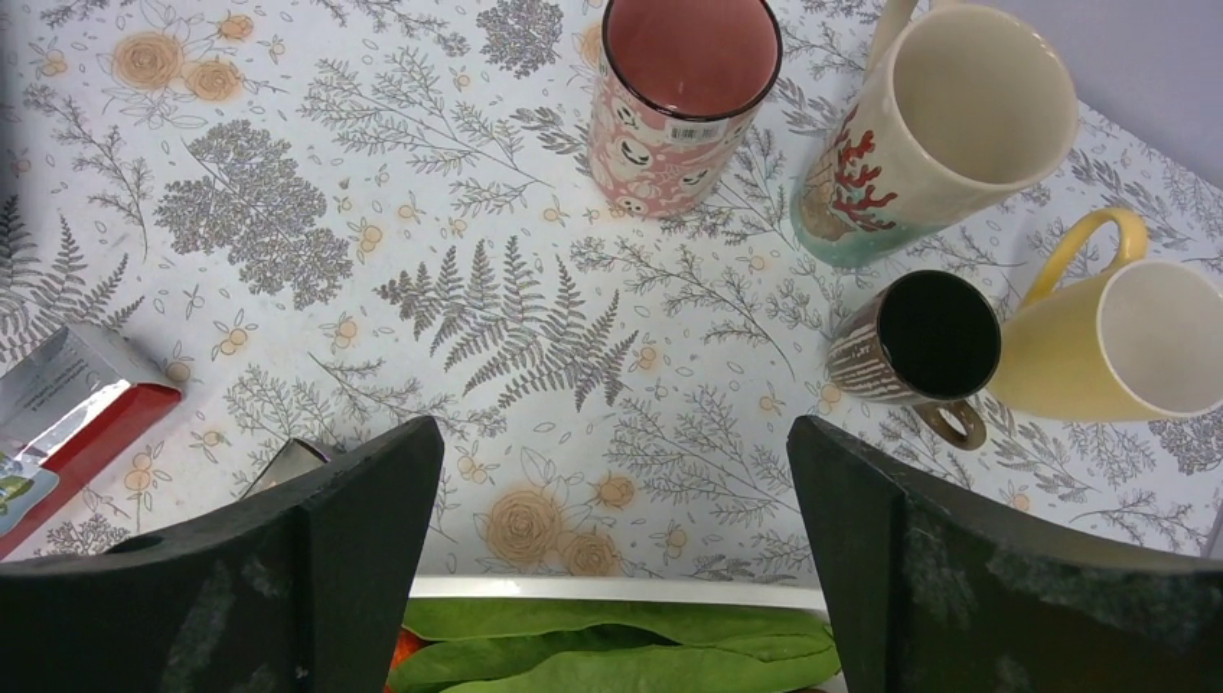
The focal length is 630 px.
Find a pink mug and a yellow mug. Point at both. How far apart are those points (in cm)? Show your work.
Pink mug: at (690, 58), depth ≈ 34.2 cm
Yellow mug: at (1072, 350), depth ≈ 31.8 cm
Gap in the image plane ≈ 25.2 cm
Depth gap = 34.2 - 31.8 = 2.4 cm
Straight-line distance = √(gap in the image plane² + depth gap²) = √(25.2² + 2.4²) = 25.3 cm
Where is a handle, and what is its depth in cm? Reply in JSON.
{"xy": [1131, 230], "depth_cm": 32.4}
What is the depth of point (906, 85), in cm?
32.6
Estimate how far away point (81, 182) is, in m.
0.36
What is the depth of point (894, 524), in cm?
9.4
